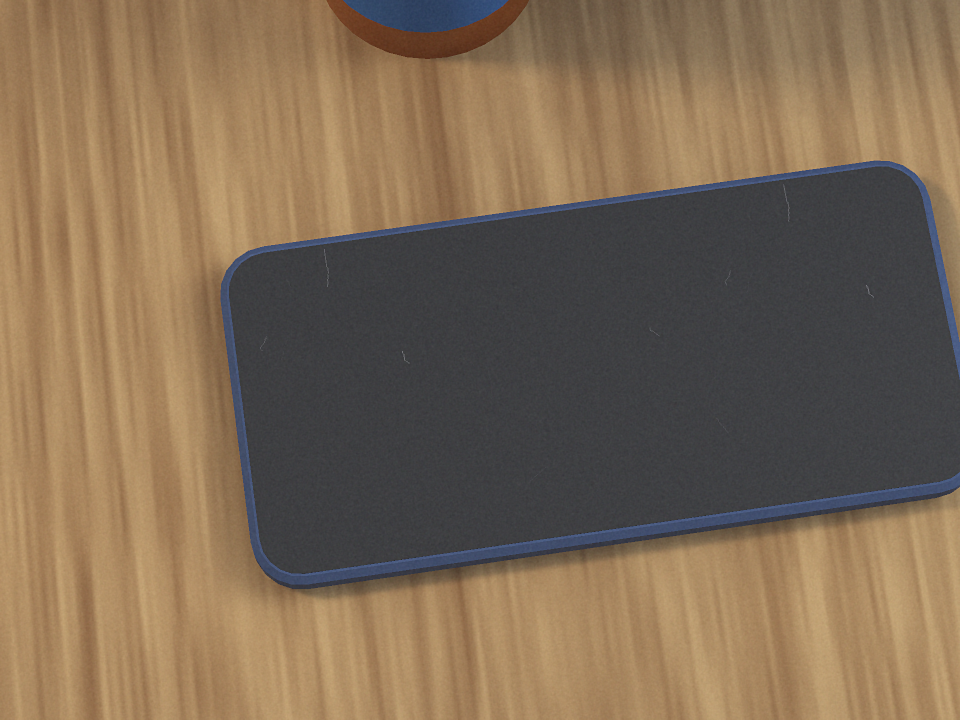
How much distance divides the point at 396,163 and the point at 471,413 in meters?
0.062

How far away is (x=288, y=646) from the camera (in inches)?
21.17

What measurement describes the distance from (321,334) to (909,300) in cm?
12.5

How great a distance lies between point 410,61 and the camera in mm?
573

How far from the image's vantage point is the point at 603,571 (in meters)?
0.542

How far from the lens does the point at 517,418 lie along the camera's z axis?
0.542 m

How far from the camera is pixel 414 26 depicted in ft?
1.825

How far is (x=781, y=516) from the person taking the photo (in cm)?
53.9

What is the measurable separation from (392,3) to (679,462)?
0.375ft

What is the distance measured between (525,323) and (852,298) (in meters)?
0.070

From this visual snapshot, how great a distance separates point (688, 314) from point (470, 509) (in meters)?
0.063

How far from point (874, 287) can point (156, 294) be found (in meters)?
0.154

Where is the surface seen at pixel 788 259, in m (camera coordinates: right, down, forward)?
(0.066, -0.022, 0.552)

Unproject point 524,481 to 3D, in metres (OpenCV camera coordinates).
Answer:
(0.009, 0.025, 0.539)

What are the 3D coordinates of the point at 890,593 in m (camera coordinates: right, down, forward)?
(0.086, 0.049, 0.540)

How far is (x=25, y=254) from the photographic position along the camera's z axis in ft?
1.842

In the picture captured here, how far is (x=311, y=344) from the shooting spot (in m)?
0.547

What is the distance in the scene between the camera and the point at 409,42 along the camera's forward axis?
56.5cm
